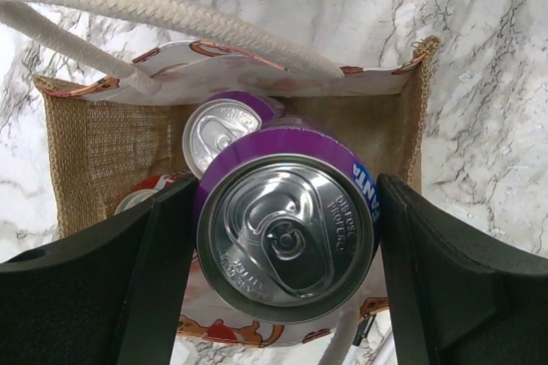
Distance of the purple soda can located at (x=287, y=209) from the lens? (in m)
0.115m

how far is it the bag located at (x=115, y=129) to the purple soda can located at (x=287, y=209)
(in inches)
7.5in

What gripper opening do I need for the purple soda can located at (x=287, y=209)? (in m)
0.057m

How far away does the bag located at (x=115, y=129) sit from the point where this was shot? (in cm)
25.8cm

